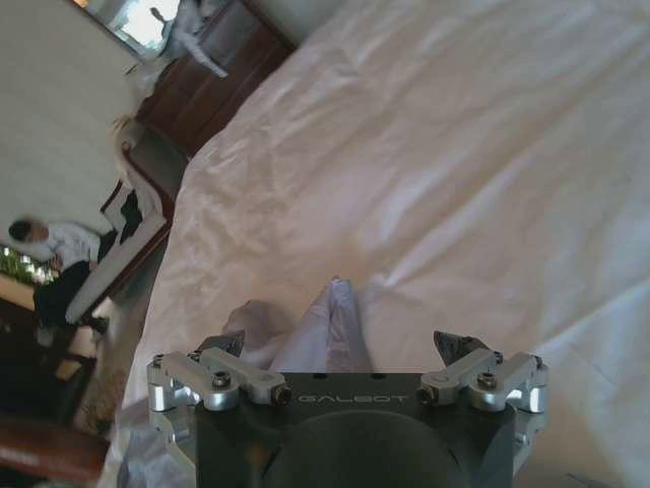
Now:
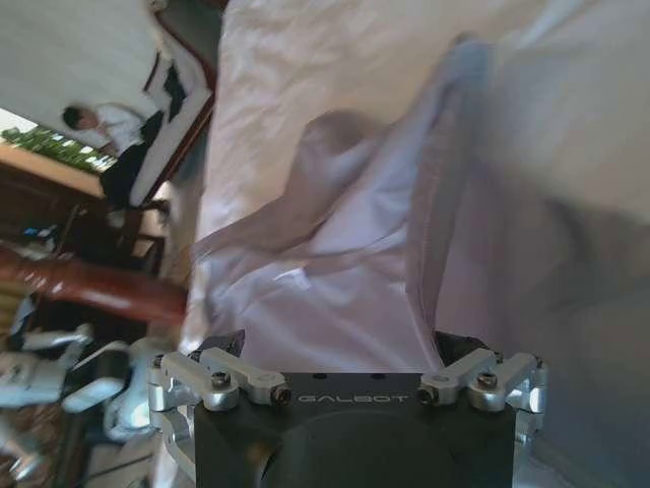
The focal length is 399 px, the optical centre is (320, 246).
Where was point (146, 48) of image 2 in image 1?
[109, 175]
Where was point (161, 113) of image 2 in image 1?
[115, 232]
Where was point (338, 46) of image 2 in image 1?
[268, 239]
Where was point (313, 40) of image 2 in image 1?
[250, 226]
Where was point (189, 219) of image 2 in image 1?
[126, 343]
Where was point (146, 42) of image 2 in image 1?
[110, 170]
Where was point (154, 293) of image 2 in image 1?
[71, 447]
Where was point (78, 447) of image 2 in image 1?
out of view
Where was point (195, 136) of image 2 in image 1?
[145, 258]
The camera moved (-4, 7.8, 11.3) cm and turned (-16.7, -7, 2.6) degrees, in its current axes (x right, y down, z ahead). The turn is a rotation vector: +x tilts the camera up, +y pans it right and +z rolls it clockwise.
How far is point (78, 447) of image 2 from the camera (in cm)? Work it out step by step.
Match in image 1: out of view, so can't triangulate
Estimated depth: about 297.8 cm
